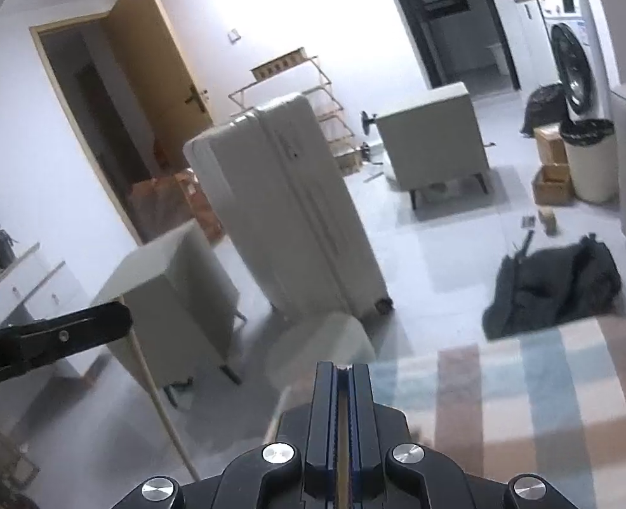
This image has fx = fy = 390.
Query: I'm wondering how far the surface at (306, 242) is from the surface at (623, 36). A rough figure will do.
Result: 140cm.
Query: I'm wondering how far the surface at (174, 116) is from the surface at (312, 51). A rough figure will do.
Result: 112cm.
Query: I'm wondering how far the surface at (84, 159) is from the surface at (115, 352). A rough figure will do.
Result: 177cm.
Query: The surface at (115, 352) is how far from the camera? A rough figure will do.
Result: 115cm.
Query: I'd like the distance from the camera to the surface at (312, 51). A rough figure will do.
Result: 252cm.
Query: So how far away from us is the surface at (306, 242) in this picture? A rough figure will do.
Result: 104cm.
